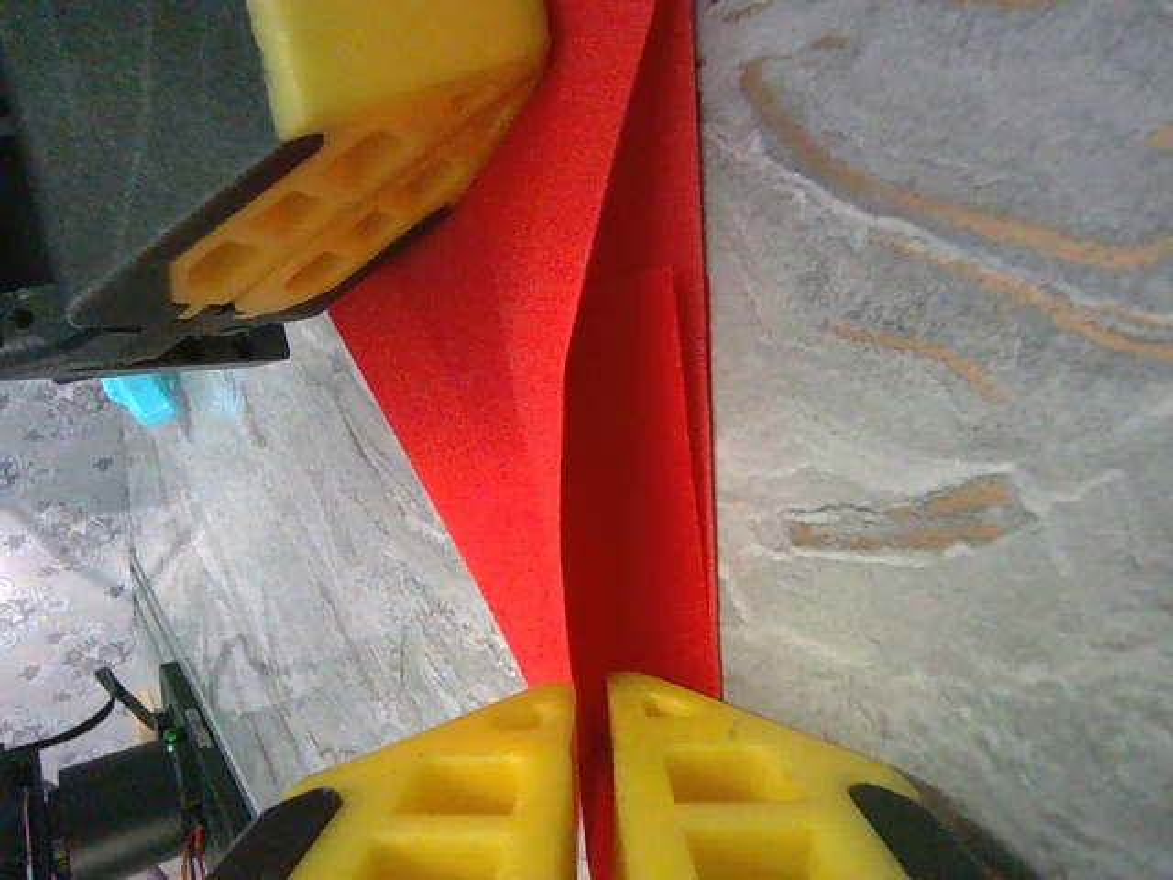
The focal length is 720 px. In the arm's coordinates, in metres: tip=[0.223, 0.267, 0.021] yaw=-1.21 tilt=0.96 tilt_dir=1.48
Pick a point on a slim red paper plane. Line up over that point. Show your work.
Slim red paper plane: pixel (532, 343)
Going straight down, the gripper lands at: (597, 711)
Gap right in the picture ≈ -0.019 m
Gap up in the picture ≈ 0.049 m
Picture right, in the arm's axes = (cos(yaw), sin(yaw)) = (cos(-1.21), sin(-1.21)) = (0.353, -0.936)
Picture up, in the arm's axes = (-sin(yaw), cos(yaw)) = (0.936, 0.353)
Move = gap right · picture right + gap up · picture up = -0.019 · (0.353, -0.936) + 0.049 · (0.936, 0.353) = (0.039, 0.035) m
Goal = tip + move = (0.223, 0.267) + (0.039, 0.035) = (0.262, 0.302) m
Length of the move = √(0.039² + 0.035²) = 0.052 m
Lined up before the move (within 0.02 m)? 0.052 ≥ 0.02, so no
